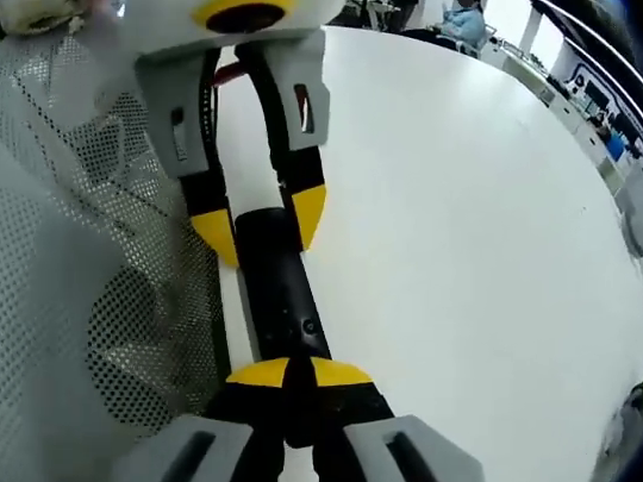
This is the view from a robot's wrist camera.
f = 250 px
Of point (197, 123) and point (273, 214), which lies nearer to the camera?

point (197, 123)

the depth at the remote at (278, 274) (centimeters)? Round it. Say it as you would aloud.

fifteen centimetres

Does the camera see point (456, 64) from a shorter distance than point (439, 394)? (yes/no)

no

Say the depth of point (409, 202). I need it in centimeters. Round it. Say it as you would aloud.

twenty-one centimetres

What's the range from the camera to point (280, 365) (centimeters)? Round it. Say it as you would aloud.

nine centimetres

